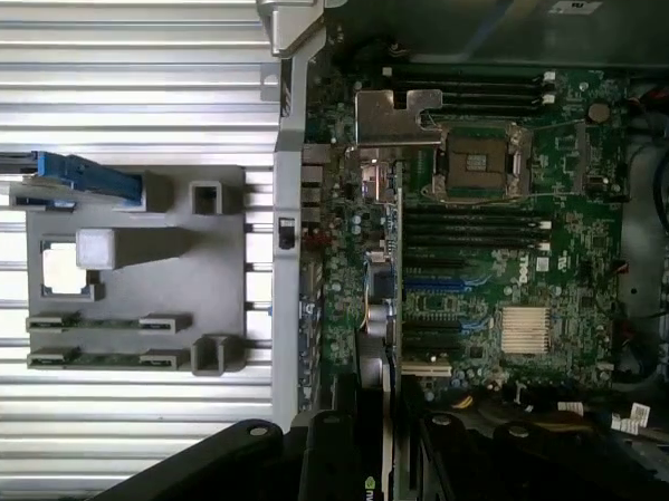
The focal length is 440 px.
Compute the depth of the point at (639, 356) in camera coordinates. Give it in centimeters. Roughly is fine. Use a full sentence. The distance between the lens and the point at (639, 356) is 41 centimeters.
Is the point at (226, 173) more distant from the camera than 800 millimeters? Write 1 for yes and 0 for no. 0
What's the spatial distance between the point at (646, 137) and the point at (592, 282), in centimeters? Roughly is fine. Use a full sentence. distance from the point at (646, 137) to the point at (592, 282) is roughly 15 centimeters
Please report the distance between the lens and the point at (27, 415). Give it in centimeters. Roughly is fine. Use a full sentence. The point at (27, 415) appears at a camera distance of 46 centimeters.
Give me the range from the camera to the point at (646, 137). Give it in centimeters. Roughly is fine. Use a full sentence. In camera coordinates, the point at (646, 137) has a depth of 41 centimeters.
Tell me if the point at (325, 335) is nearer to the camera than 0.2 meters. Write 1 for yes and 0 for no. 0
